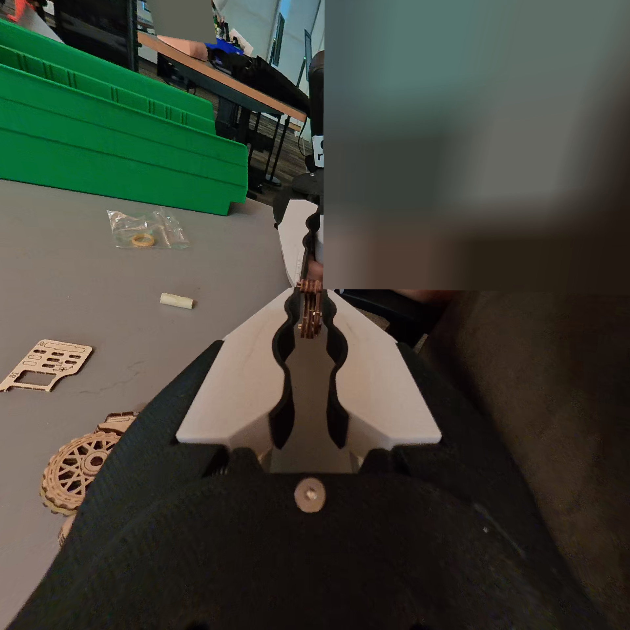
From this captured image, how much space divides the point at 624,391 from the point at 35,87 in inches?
18.63

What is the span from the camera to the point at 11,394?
14.7 centimetres

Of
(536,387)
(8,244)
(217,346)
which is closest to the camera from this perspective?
(217,346)

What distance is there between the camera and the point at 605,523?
0.118m

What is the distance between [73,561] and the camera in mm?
45

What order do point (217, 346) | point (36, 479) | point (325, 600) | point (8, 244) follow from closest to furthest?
point (325, 600), point (217, 346), point (36, 479), point (8, 244)

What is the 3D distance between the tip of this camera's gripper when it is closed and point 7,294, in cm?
21.8

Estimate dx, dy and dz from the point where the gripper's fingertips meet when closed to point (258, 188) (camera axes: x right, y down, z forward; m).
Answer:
(-0.545, -1.211, 2.409)

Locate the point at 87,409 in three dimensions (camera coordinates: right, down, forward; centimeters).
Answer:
(-13.4, 5.5, 15.6)

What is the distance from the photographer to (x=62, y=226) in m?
0.252

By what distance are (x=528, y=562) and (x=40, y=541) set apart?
0.587 feet

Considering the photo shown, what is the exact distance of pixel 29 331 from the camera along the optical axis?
0.174 m

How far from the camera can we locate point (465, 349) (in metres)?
0.231

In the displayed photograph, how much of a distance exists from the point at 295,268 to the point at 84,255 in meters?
0.211

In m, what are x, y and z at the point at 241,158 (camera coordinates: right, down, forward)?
(-0.093, -0.199, 0.337)

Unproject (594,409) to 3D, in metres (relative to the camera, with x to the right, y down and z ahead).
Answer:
(0.149, 0.051, 0.141)

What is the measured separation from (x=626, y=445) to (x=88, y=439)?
0.846 feet

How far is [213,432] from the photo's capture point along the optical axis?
6.5cm

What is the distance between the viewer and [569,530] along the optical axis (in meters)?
0.126

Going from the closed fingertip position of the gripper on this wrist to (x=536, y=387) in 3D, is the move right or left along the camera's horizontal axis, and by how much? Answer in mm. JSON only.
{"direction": "right", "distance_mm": 142}

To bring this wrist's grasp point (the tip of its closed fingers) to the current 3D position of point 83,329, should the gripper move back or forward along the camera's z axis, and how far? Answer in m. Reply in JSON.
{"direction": "forward", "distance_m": 0.036}

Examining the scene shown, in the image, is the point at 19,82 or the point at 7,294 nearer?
the point at 7,294

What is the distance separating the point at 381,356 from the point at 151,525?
0.228 ft

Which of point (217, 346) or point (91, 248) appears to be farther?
point (91, 248)

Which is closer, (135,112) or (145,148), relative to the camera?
(135,112)

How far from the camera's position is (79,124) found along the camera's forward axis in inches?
10.10

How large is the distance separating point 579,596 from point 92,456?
16.7cm
